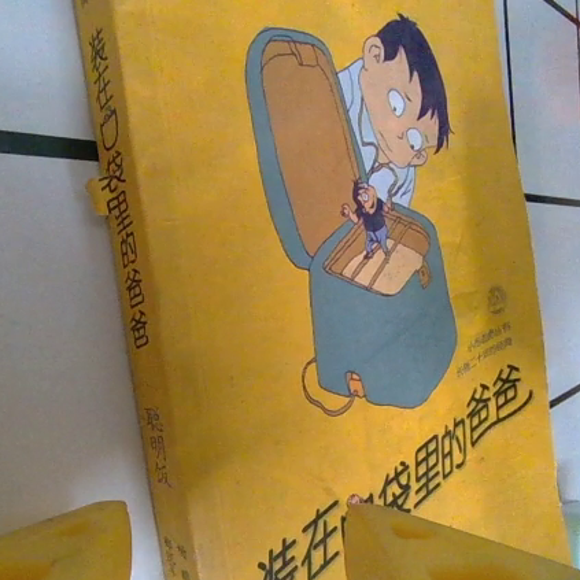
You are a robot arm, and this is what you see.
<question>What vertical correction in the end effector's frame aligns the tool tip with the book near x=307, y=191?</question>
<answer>Up 4.6 cm</answer>
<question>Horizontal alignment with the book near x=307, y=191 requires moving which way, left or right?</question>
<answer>Right</answer>
